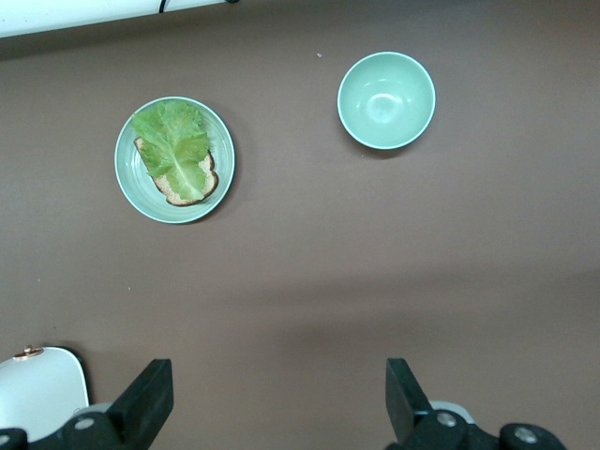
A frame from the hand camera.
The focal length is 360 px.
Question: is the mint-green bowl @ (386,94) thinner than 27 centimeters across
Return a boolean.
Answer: True

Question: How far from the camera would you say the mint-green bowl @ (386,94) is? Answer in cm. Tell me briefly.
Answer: Depth: 53.8 centimeters.

